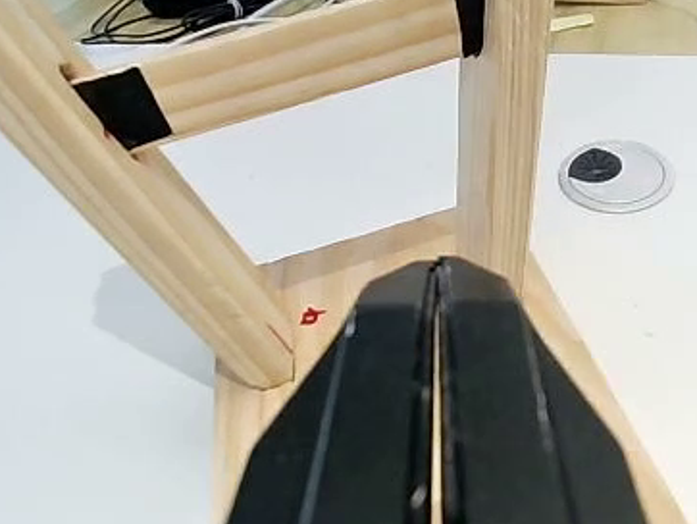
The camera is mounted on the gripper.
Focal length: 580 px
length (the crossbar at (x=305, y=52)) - 110 mm
